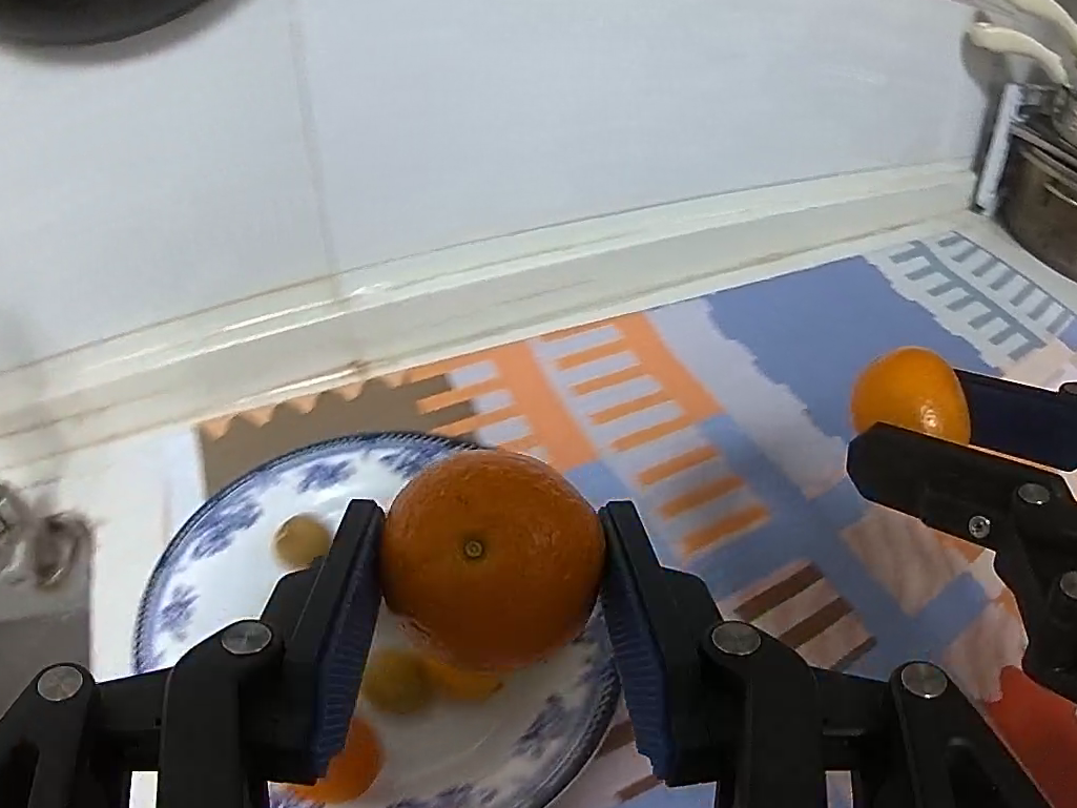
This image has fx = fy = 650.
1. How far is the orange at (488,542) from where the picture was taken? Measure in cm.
about 10.0 centimeters
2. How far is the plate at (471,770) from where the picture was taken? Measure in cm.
about 20.7 centimeters
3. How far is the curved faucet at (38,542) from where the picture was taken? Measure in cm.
about 28.4 centimeters
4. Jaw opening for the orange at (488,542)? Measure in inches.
about 1.5 inches
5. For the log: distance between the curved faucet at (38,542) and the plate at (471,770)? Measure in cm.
about 26.1 centimeters
